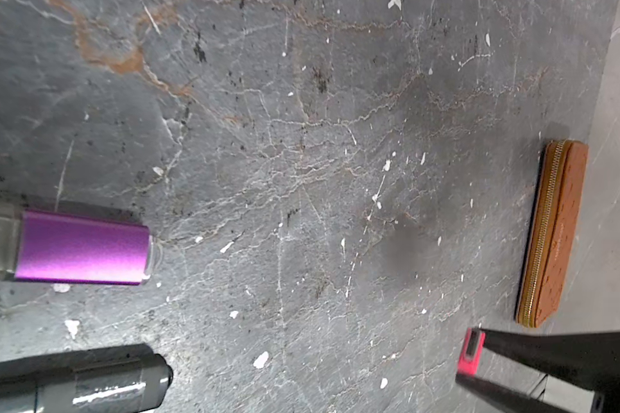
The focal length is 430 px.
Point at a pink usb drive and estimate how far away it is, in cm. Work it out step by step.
Pixel: (32, 245)
Opposite edges: (35, 280), (46, 211)
Size in the image = √((46 − 35)² + (280 − 211)²) = 70 px
Actual size ≈ 1.6 cm
Depth = focal length × actual size / size in the image = 430 × 1.6 / 70 = 9.8 cm
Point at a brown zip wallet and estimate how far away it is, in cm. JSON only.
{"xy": [558, 199], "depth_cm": 44.5}
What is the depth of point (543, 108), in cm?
41.7
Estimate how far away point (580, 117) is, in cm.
54.8
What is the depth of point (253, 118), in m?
0.16
